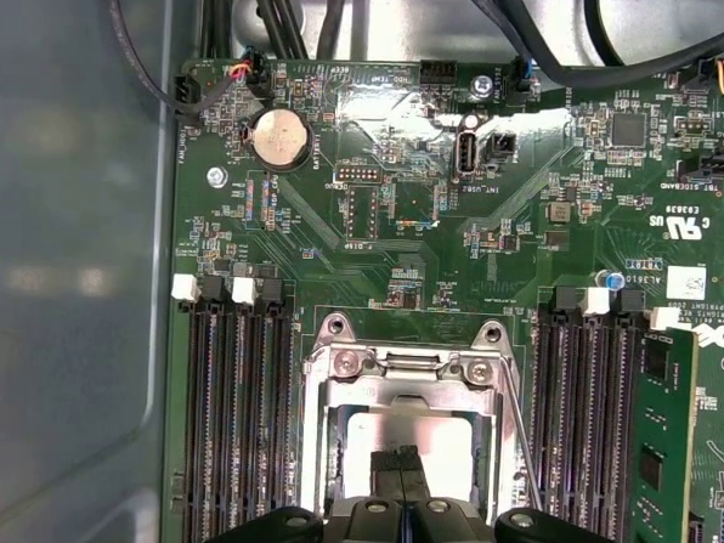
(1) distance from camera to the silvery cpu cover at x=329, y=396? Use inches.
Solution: around 6.6 inches
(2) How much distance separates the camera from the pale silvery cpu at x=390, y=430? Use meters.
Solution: around 0.165 meters
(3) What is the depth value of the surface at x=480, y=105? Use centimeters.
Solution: around 17.1 centimeters
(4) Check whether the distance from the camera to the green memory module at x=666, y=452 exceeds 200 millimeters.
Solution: no
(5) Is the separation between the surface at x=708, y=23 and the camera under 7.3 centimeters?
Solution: no
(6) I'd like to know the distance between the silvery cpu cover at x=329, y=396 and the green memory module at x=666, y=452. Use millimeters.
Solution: around 107 millimeters
